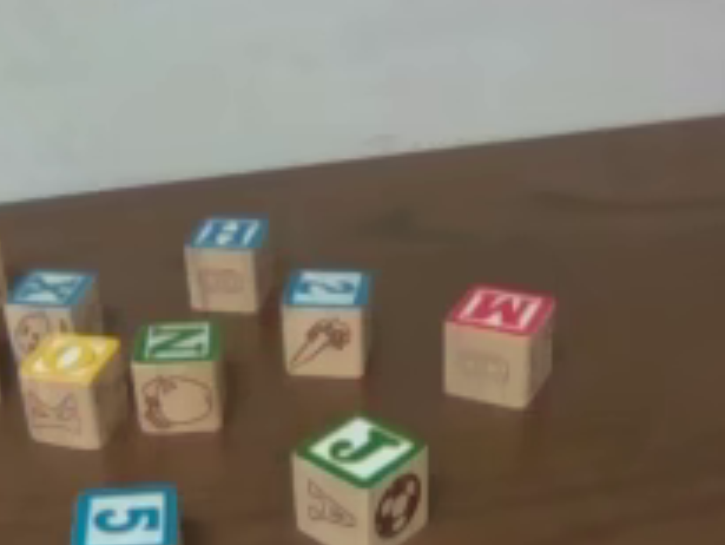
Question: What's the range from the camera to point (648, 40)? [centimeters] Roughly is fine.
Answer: about 63 cm

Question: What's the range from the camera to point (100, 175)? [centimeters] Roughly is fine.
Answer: about 61 cm

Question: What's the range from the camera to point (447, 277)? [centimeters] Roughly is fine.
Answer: about 51 cm

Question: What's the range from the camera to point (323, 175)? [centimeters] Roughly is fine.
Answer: about 61 cm

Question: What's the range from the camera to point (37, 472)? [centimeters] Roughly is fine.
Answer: about 39 cm

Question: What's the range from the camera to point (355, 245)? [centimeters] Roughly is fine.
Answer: about 54 cm

